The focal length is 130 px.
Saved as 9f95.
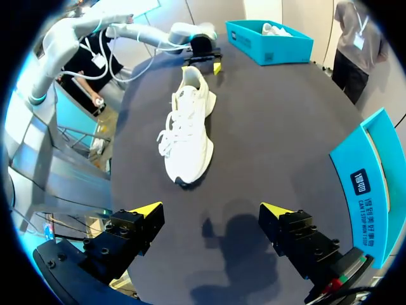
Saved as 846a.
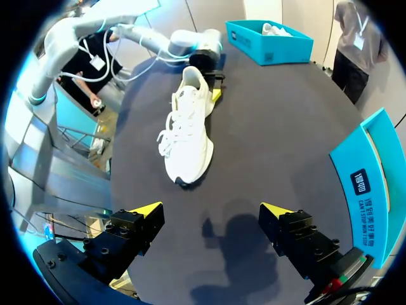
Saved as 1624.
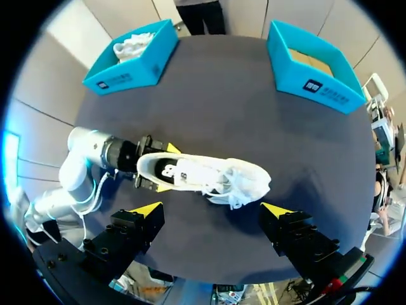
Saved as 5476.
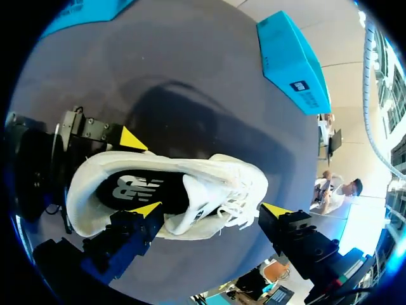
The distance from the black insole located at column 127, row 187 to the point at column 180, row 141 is 10.3 cm.
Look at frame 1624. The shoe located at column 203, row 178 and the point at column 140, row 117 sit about 30.7 cm from each other.
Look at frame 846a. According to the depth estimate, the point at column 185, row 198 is 28.7 cm from the camera.
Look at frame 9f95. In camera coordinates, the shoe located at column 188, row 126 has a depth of 26.7 cm.
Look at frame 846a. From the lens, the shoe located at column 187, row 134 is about 26.5 cm away.
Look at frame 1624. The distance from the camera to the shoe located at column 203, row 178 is 26.2 cm.
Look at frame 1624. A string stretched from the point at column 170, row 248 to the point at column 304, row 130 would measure 53.7 cm.
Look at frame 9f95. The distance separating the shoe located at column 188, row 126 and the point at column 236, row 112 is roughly 15.3 cm.
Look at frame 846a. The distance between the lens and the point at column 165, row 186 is 30.8 cm.
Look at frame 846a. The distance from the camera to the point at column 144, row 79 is 54.8 cm.
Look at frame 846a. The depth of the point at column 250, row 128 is 32.3 cm.
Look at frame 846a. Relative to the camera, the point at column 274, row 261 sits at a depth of 19.5 cm.
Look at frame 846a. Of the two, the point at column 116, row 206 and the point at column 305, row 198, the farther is the point at column 116, row 206.
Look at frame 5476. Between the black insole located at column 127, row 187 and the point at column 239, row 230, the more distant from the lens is the point at column 239, row 230.
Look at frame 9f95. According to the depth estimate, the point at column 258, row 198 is 25.8 cm from the camera.
